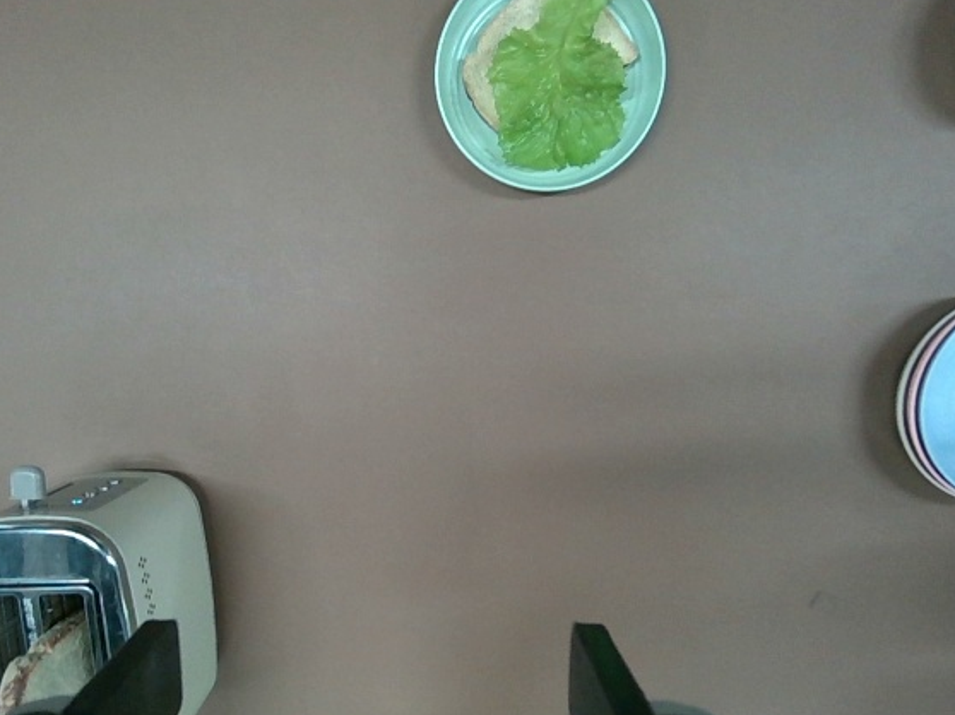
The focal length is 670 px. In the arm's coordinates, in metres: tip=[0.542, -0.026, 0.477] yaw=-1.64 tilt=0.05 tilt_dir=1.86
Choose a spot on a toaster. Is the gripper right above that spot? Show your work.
Toaster: at (105, 551)
Where the gripper would land: (431, 423)
Gap right in the picture ≈ -0.244 m
Gap up in the picture ≈ -0.073 m
Picture right, in the arm's axes = (cos(yaw), sin(yaw)) = (cos(-1.64), sin(-1.64)) = (-0.069, -0.998)
Picture up, in the arm's axes = (-sin(yaw), cos(yaw)) = (0.998, -0.069)
Move = gap right × picture right + gap up × picture up = -0.244 × (-0.069, -0.998) + (-0.073) × (0.998, -0.069) = (-0.056, 0.249) m
New position = tip + move = (0.542, -0.026) + (-0.056, 0.249) = (0.486, 0.223) m
Length of the move = √((-0.056)² + 0.249²) = 0.255 m
Lined up (within 0.02 m)? 0.255 ≥ 0.02, so no
